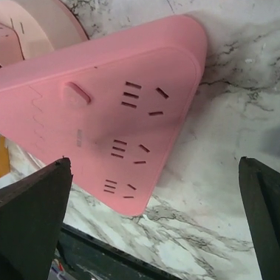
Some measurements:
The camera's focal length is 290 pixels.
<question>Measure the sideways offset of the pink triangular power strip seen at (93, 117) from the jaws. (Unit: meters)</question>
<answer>left: 0.034 meters</answer>
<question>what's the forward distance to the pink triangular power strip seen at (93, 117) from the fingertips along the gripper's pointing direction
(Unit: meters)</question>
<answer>about 0.022 meters</answer>
